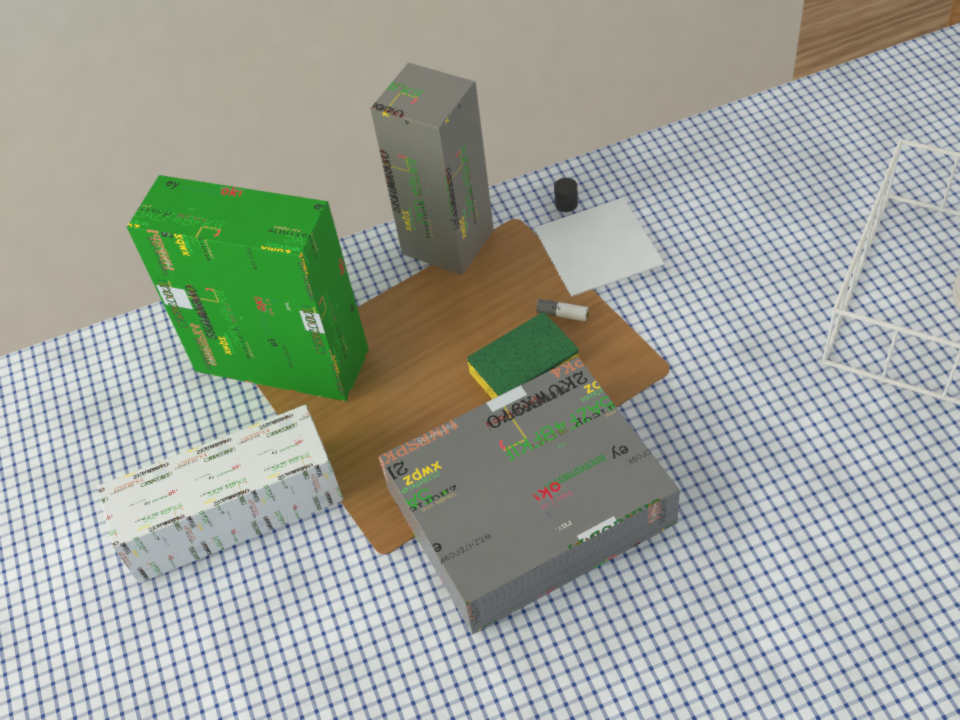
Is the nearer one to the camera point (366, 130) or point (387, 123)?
point (387, 123)

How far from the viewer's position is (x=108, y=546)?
108.9 centimetres

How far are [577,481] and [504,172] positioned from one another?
34.84 inches

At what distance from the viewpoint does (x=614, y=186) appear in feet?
4.261

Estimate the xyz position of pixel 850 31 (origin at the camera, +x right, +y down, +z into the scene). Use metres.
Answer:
(0.769, -0.682, 2.507)

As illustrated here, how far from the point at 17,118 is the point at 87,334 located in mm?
358

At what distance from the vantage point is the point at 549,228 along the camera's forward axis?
4.149ft

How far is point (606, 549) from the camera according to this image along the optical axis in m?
1.012

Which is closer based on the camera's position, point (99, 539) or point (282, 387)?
point (99, 539)

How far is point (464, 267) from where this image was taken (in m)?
1.236

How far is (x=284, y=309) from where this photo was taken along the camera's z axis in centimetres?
106.0

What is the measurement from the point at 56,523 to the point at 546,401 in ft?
1.520

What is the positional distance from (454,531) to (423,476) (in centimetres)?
6.1

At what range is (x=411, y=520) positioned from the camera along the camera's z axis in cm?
103.6

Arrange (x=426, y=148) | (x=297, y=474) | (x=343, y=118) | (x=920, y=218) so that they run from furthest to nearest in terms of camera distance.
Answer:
(x=343, y=118)
(x=920, y=218)
(x=426, y=148)
(x=297, y=474)

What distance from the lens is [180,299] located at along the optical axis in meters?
1.096

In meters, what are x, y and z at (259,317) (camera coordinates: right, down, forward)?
(-0.197, -0.038, 1.082)

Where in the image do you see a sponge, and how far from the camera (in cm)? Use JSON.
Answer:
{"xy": [521, 356], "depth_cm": 113.9}
